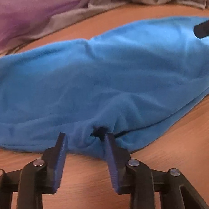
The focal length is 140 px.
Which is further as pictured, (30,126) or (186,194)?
(30,126)

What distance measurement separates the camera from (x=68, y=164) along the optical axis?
14.3 centimetres

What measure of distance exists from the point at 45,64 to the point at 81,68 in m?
0.060

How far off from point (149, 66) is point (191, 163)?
121mm

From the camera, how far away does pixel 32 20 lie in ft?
0.993

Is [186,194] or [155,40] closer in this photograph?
[186,194]

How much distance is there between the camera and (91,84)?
0.533 ft

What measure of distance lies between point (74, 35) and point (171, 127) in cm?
28.9

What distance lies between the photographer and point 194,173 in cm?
10.6

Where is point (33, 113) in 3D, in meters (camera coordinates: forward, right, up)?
(0.161, -0.090, -0.012)

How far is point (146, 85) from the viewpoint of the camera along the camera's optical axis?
0.152m

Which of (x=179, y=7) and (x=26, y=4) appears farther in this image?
(x=179, y=7)

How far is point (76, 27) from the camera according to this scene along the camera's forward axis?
320 mm

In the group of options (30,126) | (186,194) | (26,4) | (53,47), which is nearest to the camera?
(186,194)

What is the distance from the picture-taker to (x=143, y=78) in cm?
15.6

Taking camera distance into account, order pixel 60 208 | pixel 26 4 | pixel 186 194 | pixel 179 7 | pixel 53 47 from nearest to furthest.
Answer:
pixel 186 194 → pixel 60 208 → pixel 53 47 → pixel 26 4 → pixel 179 7

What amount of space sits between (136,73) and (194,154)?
0.374 ft

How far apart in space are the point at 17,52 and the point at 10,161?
1.122 ft

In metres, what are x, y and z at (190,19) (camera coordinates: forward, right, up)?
(0.193, 0.172, 0.157)

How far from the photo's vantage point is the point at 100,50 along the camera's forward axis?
17.7cm

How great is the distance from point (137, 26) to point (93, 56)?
0.091 metres

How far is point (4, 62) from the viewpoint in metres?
0.169

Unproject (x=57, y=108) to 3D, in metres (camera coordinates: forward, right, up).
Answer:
(0.157, -0.055, -0.005)
